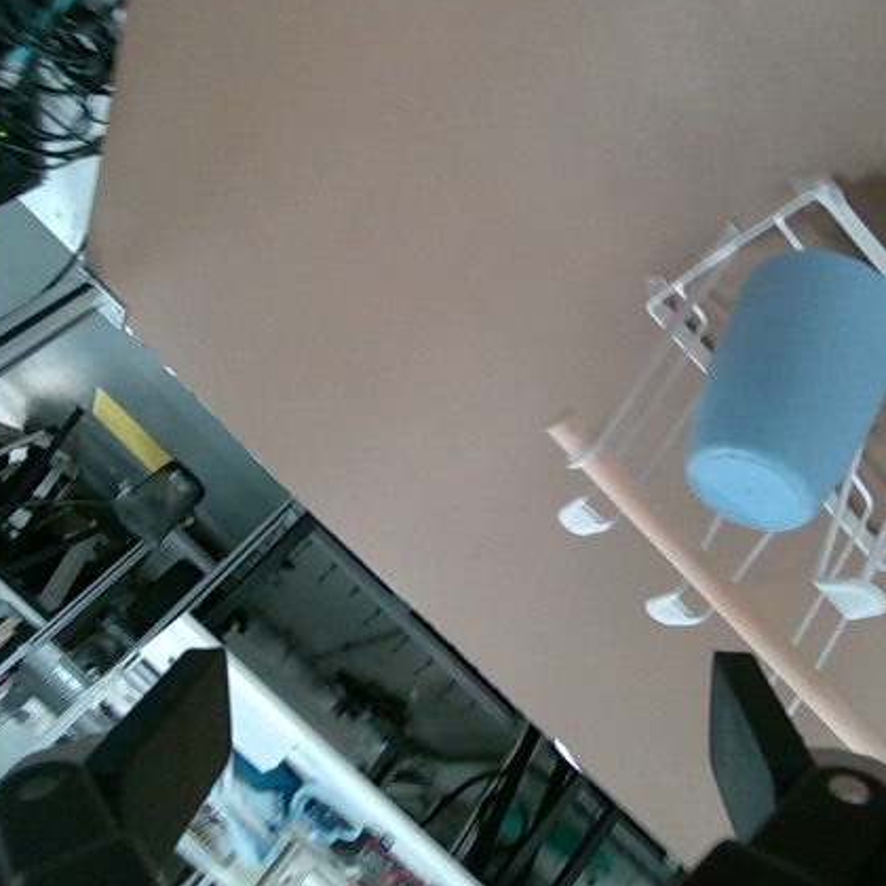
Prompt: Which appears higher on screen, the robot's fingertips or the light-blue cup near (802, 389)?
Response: the light-blue cup near (802, 389)

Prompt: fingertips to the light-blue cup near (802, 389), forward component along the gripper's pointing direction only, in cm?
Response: 15.0 cm

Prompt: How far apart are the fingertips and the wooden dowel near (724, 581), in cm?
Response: 20.7 cm

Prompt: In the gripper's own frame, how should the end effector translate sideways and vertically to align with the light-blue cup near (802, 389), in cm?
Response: 11.7 cm to the right, then 5.0 cm up

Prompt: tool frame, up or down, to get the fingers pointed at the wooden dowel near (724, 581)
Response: down

